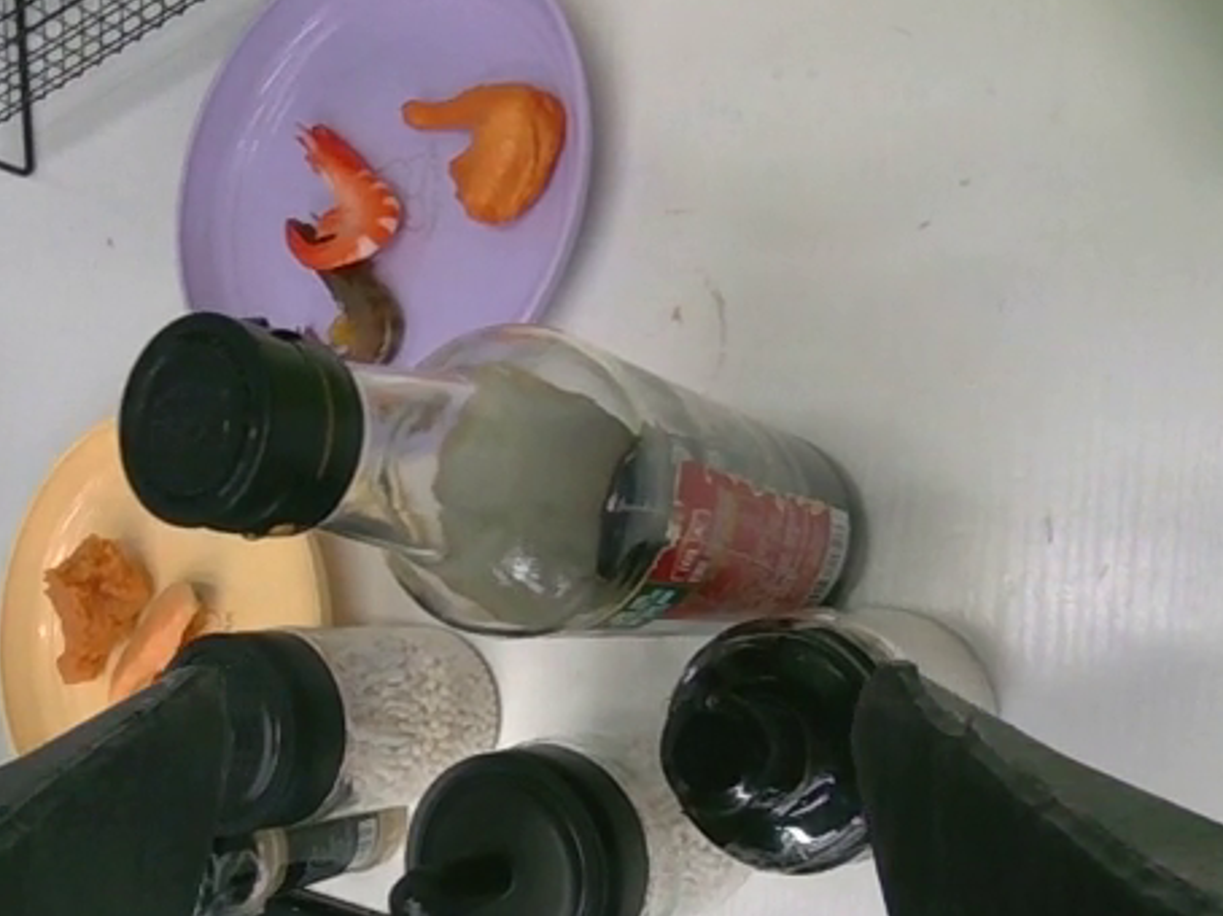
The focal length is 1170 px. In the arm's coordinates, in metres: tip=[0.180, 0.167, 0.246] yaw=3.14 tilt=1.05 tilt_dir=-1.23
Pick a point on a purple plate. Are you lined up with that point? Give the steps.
Purple plate: at (418, 14)
Spot straight below the gripper: (832, 667)
Error right in the picture: about -0.188 m
Error up in the picture: about 0.251 m
Picture right, in the arm's axes = (cos(yaw), sin(yaw)) = (cos(3.14), sin(3.14)) = (-1.000, 0.002)
Picture up, in the arm's axes = (-sin(yaw), cos(yaw)) = (-0.002, -1.000)
Move = error right * picture right + error up * picture up = -0.188 * (-1.000, 0.002) + 0.251 * (-0.002, -1.000) = (0.187, -0.251) m
Target = tip + move = (0.180, 0.167) + (0.187, -0.251) = (0.367, -0.084) m
Distance to move = sqrt(0.187^2 + (-0.251)^2) = 0.313 m
Lined up (within 0.02 m)? 0.313 >= 0.02, so no
